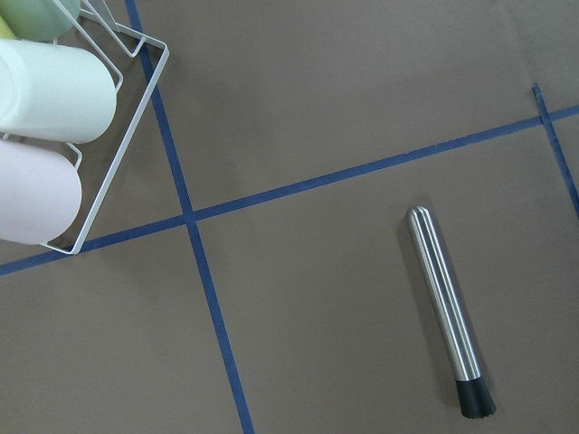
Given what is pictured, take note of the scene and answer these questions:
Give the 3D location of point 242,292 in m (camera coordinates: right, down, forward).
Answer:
(-0.047, 0.072, 0.414)

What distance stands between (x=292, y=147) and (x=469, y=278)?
22.8 centimetres

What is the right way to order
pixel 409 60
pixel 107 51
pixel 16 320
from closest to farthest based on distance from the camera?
pixel 16 320, pixel 107 51, pixel 409 60

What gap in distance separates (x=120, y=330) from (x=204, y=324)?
7.8 cm

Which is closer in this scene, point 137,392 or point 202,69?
point 137,392

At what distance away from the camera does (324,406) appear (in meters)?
0.409

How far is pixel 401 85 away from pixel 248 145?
0.178 meters

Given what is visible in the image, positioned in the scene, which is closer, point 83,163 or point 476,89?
point 83,163

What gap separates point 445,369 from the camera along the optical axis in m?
0.424

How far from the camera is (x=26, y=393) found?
385 millimetres

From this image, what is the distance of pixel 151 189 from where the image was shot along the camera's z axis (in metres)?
0.417

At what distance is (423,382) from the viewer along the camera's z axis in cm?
42.0

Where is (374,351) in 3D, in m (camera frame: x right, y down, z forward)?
(0.085, 0.131, 0.419)

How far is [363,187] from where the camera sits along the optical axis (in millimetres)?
438

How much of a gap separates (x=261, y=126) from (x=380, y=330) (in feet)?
0.790

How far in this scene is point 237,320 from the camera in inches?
16.17

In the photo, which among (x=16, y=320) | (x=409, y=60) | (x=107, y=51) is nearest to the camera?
(x=16, y=320)

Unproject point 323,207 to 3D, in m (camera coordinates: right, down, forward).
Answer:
(0.034, -0.012, 0.432)

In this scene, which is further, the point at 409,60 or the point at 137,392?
the point at 409,60

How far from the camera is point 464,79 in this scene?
1.517ft

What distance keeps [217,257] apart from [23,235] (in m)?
0.169

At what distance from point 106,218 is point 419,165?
323mm

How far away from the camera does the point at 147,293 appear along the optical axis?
0.406m
